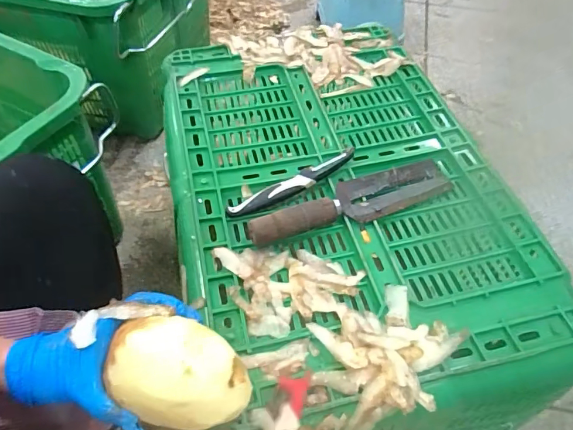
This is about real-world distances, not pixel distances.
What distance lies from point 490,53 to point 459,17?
0.624 ft

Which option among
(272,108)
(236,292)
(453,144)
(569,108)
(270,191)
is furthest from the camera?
(569,108)

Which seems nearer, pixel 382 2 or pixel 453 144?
pixel 453 144

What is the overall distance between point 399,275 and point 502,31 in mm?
1166

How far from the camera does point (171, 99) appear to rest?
0.609 meters

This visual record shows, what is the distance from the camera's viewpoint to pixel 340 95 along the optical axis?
0.634m

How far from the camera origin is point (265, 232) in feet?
1.485

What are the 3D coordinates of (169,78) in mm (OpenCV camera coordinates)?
(-171, -198, 633)

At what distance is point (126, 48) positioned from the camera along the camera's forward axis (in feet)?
2.731

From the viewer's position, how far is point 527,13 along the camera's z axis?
135.3 cm

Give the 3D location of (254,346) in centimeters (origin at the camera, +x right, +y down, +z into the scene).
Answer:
(-2.9, 12.0, 39.7)

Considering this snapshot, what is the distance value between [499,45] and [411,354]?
1.182 m

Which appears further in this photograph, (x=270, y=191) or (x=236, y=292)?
(x=270, y=191)

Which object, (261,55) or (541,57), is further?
(541,57)

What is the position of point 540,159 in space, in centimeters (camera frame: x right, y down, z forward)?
(59.0, -12.9, 101.2)

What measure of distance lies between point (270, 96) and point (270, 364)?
39.1 centimetres

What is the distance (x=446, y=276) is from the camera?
44.9 cm

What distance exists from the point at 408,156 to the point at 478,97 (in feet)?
2.388

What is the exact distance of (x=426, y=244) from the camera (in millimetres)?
475

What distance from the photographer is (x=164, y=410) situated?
1.029 feet

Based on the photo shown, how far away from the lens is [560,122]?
42.17 inches

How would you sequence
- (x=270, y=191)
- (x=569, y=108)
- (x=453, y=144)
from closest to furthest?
1. (x=270, y=191)
2. (x=453, y=144)
3. (x=569, y=108)

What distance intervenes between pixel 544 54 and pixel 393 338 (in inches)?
47.64
